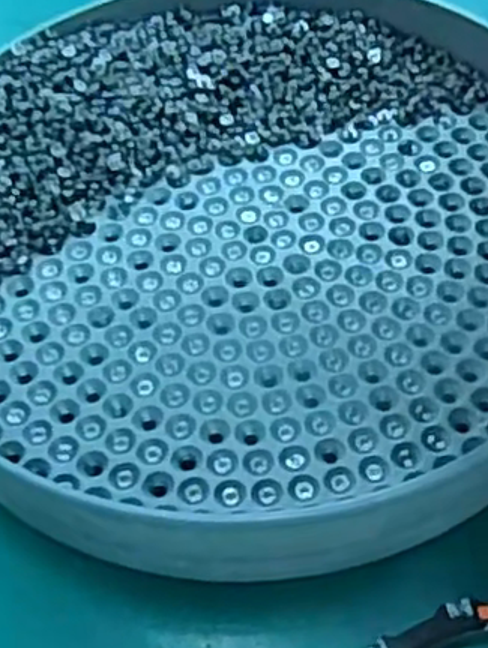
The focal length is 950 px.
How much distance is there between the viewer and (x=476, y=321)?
14.4 centimetres

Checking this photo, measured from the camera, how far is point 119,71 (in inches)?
6.85

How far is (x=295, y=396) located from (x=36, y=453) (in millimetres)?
37

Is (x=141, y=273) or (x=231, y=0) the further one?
(x=231, y=0)

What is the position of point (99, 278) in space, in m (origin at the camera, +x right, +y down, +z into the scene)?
(-0.023, -0.007, 0.154)

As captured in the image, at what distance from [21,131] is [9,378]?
46mm

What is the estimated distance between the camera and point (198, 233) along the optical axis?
15.9cm

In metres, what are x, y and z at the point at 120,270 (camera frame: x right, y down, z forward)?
(-0.020, -0.009, 0.155)

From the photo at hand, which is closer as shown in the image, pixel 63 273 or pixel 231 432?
pixel 231 432

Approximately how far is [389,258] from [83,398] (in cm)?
5.3

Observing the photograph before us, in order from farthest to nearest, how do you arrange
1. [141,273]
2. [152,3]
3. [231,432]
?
[152,3], [141,273], [231,432]

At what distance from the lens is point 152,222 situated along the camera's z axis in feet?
0.529

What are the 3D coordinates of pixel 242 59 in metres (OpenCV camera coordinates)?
(0.000, -0.049, 0.178)

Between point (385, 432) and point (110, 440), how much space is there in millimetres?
39

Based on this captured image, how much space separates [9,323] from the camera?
0.150 m

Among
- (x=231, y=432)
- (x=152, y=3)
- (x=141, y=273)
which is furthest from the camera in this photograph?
(x=152, y=3)

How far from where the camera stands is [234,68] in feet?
0.581

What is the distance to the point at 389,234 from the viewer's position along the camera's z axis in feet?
0.511

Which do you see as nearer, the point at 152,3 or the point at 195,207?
the point at 195,207

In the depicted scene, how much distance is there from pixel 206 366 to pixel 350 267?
0.096 feet

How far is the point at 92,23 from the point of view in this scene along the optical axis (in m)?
0.181

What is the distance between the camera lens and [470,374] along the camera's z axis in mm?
138
